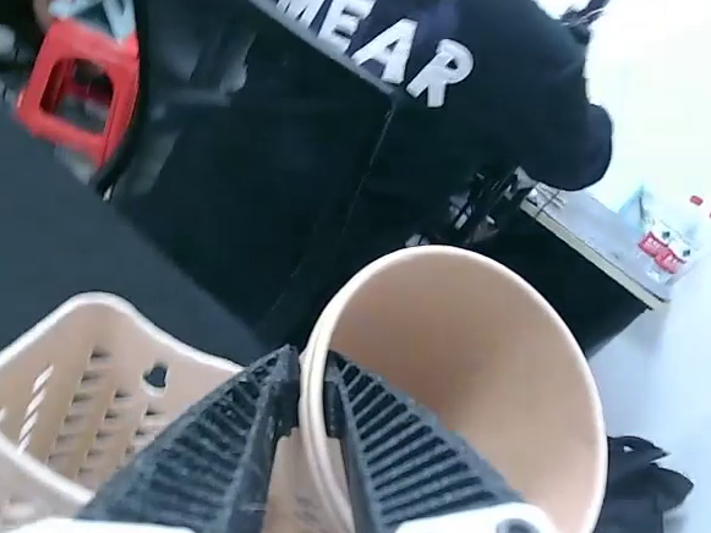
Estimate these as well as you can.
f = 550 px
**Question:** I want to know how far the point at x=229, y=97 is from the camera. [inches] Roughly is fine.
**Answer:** 24 inches.

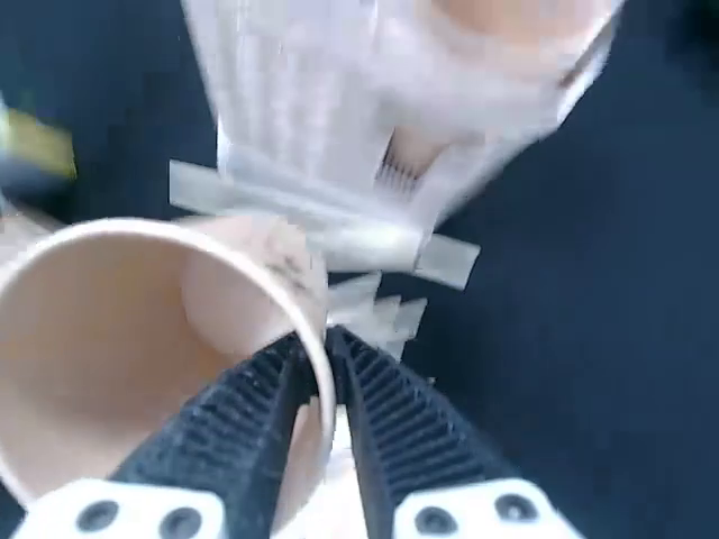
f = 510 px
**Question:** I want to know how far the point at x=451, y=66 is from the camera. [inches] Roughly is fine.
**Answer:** 6 inches.

